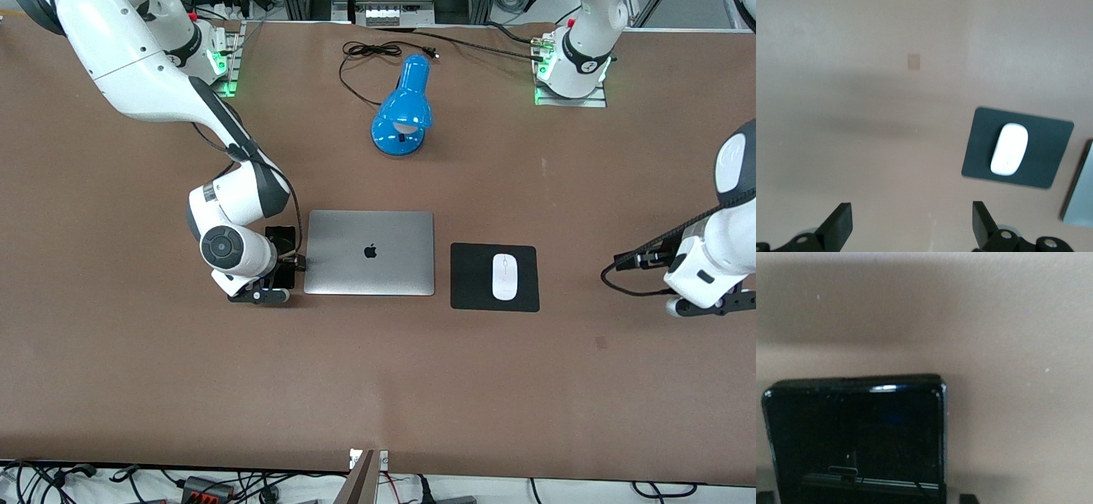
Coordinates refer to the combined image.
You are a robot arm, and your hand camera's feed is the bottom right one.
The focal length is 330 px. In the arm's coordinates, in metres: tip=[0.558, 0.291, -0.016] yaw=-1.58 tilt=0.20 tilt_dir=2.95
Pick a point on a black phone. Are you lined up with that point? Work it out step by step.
Black phone: at (857, 467)
Where the gripper would land: (870, 502)
Offset right in the picture ≈ -0.002 m
Offset up in the picture ≈ 0.035 m
Picture right, in the arm's axes = (cos(yaw), sin(yaw)) = (cos(-1.58), sin(-1.58)) = (-0.009, -1.000)
Picture up, in the arm's axes = (-sin(yaw), cos(yaw)) = (1.000, -0.009)
Move = offset right · picture right + offset up · picture up = -0.002 · (-0.009, -1.000) + 0.035 · (1.000, -0.009) = (0.035, 0.002) m
Goal = tip + move = (0.558, 0.291) + (0.035, 0.002) = (0.593, 0.293) m
Length of the move = √(0.035² + 0.002²) = 0.035 m
Lined up (within 0.02 m)? 0.035 ≥ 0.02, so no
